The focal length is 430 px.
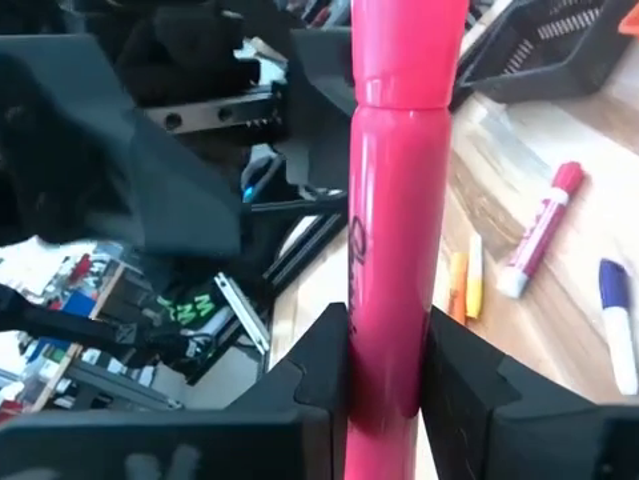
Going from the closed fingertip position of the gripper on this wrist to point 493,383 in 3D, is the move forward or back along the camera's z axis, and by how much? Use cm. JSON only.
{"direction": "back", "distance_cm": 4.4}

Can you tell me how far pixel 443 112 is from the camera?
6.8 centimetres

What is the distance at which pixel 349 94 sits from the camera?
0.15 m

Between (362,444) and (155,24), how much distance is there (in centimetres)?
14.4

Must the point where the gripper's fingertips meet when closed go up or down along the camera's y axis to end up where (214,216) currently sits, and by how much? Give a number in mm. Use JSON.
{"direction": "up", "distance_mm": 24}

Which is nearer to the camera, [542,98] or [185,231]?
[185,231]

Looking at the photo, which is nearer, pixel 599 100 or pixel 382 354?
pixel 382 354

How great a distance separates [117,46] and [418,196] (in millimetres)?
129

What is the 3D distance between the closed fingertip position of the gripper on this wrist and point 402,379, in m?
0.03

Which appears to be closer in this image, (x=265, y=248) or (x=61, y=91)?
(x=61, y=91)

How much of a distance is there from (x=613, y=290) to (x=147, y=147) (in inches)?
10.88

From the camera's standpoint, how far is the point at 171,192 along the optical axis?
0.10 metres

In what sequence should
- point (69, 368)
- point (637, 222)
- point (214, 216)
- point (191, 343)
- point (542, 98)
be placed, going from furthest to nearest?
point (69, 368), point (191, 343), point (542, 98), point (637, 222), point (214, 216)

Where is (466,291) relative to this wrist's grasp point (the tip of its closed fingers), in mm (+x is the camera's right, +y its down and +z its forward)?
(114, 26, 268)

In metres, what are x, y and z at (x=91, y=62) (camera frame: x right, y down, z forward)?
(-0.060, -0.047, 0.116)

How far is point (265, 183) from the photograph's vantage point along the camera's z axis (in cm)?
107.5

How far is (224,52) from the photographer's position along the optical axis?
16.2 cm

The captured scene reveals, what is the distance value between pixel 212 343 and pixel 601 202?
72.6 cm

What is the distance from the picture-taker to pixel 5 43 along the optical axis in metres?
0.11

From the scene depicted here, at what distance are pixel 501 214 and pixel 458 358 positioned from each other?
0.36 metres

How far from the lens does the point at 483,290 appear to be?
364mm

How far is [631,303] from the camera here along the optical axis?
0.834 feet

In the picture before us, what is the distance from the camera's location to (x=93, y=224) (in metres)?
0.13

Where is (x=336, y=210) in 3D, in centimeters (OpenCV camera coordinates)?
(2.6, -4.6, 66.9)

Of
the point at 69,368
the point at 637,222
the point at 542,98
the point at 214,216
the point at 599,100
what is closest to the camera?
the point at 214,216

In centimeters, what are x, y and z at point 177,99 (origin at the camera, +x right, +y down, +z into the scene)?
(-5.0, -5.0, 15.6)

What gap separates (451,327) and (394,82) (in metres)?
0.05
